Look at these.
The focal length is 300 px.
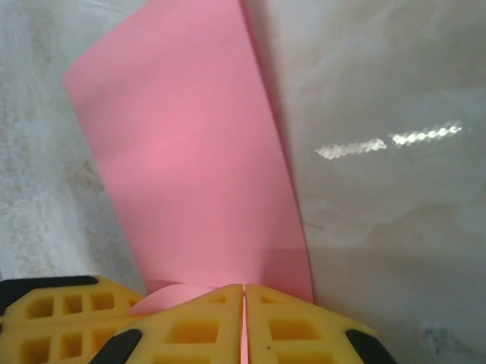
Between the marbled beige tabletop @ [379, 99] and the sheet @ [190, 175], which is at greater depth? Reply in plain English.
In this photo, of the marbled beige tabletop @ [379, 99] and the sheet @ [190, 175], the more distant one is the sheet.
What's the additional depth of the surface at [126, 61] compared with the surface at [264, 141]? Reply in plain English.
Relative to the camera, the surface at [126, 61] is deeper than the surface at [264, 141] by 33mm.
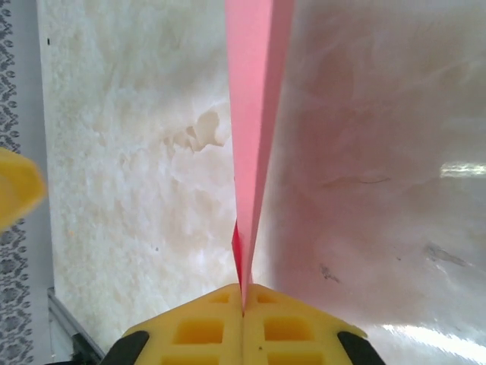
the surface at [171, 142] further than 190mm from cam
Yes
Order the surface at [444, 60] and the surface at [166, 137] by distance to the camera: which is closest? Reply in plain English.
Comparing the surface at [444, 60] with the surface at [166, 137], the nearer to the camera is the surface at [444, 60].
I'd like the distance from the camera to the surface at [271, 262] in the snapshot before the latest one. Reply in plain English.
The distance from the camera to the surface at [271, 262] in the snapshot before the latest one is 91mm.
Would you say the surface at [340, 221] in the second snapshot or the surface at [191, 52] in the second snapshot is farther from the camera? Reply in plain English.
Depth comparison of the surface at [340, 221] in the second snapshot and the surface at [191, 52] in the second snapshot: the farther is the surface at [191, 52] in the second snapshot.
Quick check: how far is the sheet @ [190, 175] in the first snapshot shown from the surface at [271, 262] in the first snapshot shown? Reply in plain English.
The distance separating the sheet @ [190, 175] in the first snapshot shown and the surface at [271, 262] in the first snapshot shown is roughly 42mm.
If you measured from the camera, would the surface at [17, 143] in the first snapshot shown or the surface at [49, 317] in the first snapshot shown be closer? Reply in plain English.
The nearer to the camera, of the surface at [17, 143] in the first snapshot shown and the surface at [49, 317] in the first snapshot shown, is the surface at [49, 317] in the first snapshot shown.
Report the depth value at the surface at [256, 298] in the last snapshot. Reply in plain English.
The surface at [256, 298] in the last snapshot lies at roughly 80mm from the camera.
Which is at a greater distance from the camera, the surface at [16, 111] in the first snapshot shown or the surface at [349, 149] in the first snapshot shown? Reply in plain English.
Between the surface at [349, 149] in the first snapshot shown and the surface at [16, 111] in the first snapshot shown, the one that lies farther from the camera is the surface at [16, 111] in the first snapshot shown.
